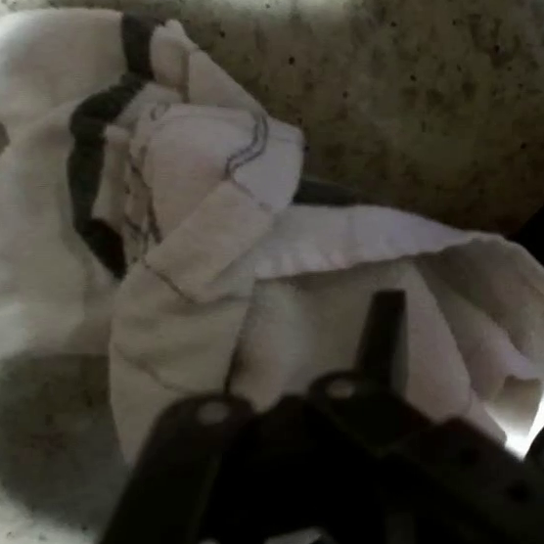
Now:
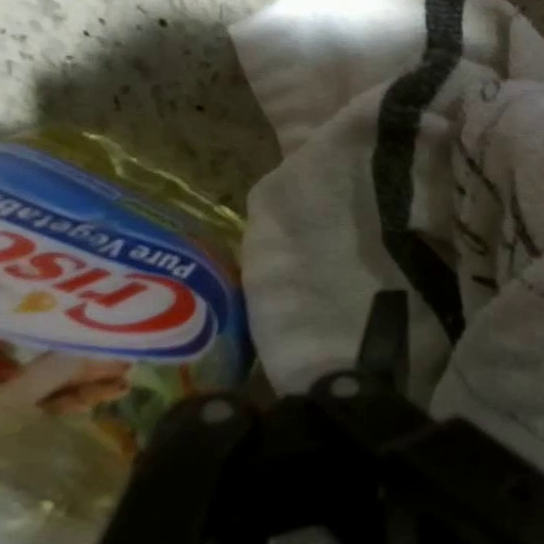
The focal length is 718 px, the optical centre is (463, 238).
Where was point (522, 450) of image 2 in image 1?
[147, 392]
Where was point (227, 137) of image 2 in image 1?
out of view
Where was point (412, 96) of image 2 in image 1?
[100, 111]
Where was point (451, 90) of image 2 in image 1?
[134, 108]
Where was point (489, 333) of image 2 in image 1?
[123, 302]
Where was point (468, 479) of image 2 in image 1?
on the gripper
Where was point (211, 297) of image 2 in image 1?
out of view
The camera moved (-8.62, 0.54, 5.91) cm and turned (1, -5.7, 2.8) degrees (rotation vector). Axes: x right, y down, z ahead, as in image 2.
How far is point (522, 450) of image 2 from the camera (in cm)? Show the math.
In image 1: (147, 392)
Lens distortion: small
Without the rotation = (147, 392) rotated by (-1, 5.7, -2.8) degrees = (236, 412)
Parallax in x = 236 - 522 = -286 px
Pixels from centre = 236 - 463 = -227 px
Depth = (focal length · move right - pixels from centre · move ahead) / parallax = (718 · (-8.62) - (-227) · 5.91) / (-286) = (-6189.16 - (-1341.57)) / (-286) = -4847.59 / (-286) = 16.9 cm
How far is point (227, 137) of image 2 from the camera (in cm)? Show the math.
In image 1: out of view, so can't triangulate
Depth ≈ 23.1 cm
